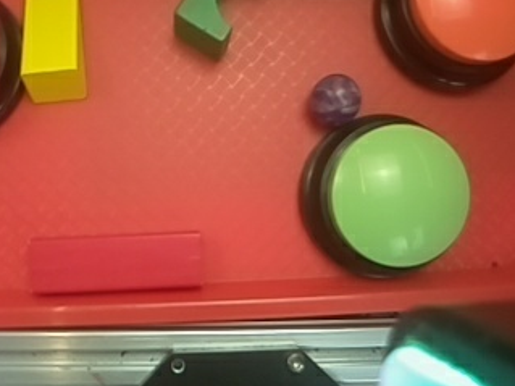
Q1. Which direction, right or left as seen by the camera, moves the green button at pixel 389,191 horizontally farther from the orange button at pixel 472,0?
A1. Left

Q2. In a list sorted by increasing x-coordinate, would an object exactly at the image centre come before or after the orange button at pixel 472,0?
A2. Before

Q3. If the green button at pixel 389,191 is the target, which direction of camera turn would correct the aim, right or left?
A3. Right

